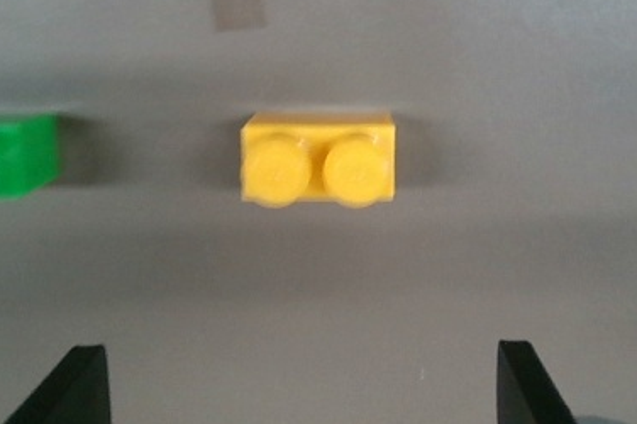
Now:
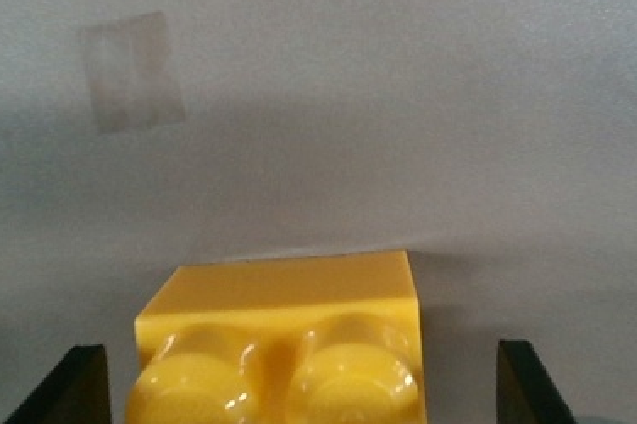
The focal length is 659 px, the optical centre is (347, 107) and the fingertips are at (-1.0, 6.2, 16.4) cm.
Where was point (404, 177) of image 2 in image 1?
[392, 69]
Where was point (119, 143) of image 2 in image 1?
[228, 36]
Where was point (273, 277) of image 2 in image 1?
[313, 117]
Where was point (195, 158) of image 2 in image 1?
[271, 49]
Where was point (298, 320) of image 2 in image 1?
[329, 132]
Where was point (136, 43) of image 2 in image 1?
out of view
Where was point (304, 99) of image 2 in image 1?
[336, 19]
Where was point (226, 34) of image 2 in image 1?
out of view
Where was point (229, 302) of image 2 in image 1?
[292, 121]
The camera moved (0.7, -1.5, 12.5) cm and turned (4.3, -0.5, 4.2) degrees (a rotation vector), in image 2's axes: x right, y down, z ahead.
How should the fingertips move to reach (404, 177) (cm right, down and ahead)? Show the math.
Same point in image 1: (392, 69)
Lens distortion: small
Without the rotation = (392, 69) rotated by (-4.3, 0.5, -4.2) degrees = (397, 115)
Disparity in y = 115 - 177 = -62 px
Pixels from centre = 115 - 107 = 8 px
Depth = (focal length * move down - pixels from centre * move ahead) / disparity = (659 * (-1.5) - 8 * 12.5) / (-62) = (-988.5 - 100) / (-62) = -1088.5 / (-62) = 17.6 cm
Right of the camera = (x - centre x) * depth / focal length = (404 - 347) * 17.6 / 659 = 1.5 cm
Down from the camera = (y - centre y) * depth / focal length = (177 - 107) * 17.6 / 659 = 1.9 cm
From the fingertips = (right, down, depth) - fingertips = (1.5, 1.9, 17.6) - (-1.0, 6.2, 16.4) = (2.5, -4.3, 1.2) cm
If I closed now, would that point be between the fingertips? no
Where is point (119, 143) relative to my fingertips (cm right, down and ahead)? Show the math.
Same point in image 1: (228, 36)
Lens distortion: small
Without the rotation = (228, 36) rotated by (-4.3, 0.5, -4.2) degrees = (231, 94)
Disparity in x = 231 - 119 = 112 px
Pixels from centre = 231 - 347 = -116 px
Depth = (focal length * move right - pixels from centre * move ahead) / disparity = (659 * 0.7 - (-116) * 12.5) / 112 = (461.3 - (-1450)) / 112 = 1911.3 / 112 = 17.1 cm
Right of the camera = (x - centre x) * depth / focal length = (119 - 347) * 17.1 / 659 = -5.9 cm
Down from the camera = (y - centre y) * depth / focal length = (143 - 107) * 17.1 / 659 = 0.9 cm
From the fingertips = (right, down, depth) - fingertips = (-5.9, 0.9, 17.1) - (-1.0, 6.2, 16.4) = (-4.9, -5.3, 0.7) cm
If I closed now, would that point be between the fingertips? no
